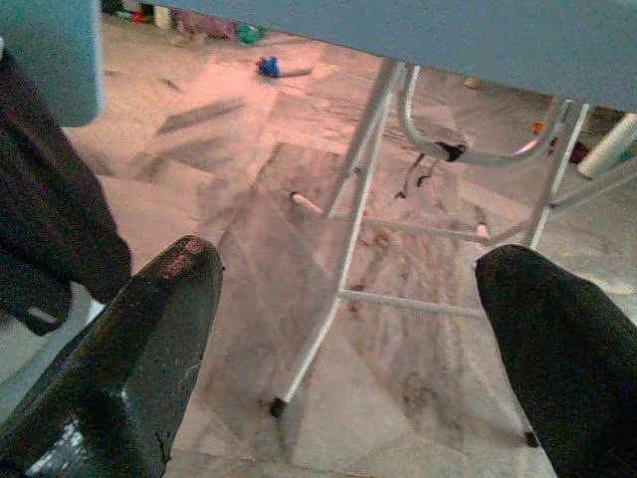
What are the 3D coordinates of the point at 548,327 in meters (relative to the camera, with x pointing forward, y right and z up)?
(0.073, 0.042, -0.017)

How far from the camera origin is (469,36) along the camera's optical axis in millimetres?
164

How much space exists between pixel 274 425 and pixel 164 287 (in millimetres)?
751

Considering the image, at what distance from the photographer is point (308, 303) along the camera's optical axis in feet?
2.994

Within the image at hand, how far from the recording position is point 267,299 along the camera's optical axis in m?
0.904

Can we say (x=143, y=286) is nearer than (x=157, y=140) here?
Yes

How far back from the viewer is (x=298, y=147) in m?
1.319

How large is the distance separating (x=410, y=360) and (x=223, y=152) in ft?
2.637

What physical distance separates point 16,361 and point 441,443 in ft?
2.264

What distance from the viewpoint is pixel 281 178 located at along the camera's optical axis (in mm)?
1196

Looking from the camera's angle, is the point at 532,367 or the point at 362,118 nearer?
the point at 532,367

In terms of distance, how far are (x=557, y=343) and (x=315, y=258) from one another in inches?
36.73

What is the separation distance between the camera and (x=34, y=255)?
0.311 m

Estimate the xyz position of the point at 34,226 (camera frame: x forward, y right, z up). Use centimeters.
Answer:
(30.2, -21.4, 0.6)

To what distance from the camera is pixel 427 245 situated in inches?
43.01

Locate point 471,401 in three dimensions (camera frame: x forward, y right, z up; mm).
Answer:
(818, 308, -338)

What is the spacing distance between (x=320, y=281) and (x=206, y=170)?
1.601 ft

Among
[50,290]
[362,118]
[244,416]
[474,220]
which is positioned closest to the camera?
[50,290]

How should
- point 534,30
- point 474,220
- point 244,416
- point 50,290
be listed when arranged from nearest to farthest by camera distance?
1. point 534,30
2. point 50,290
3. point 244,416
4. point 474,220

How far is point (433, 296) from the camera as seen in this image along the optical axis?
3.202 ft

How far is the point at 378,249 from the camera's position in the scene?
3.452 feet

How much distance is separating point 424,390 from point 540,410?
813 mm

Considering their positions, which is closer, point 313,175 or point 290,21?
point 290,21
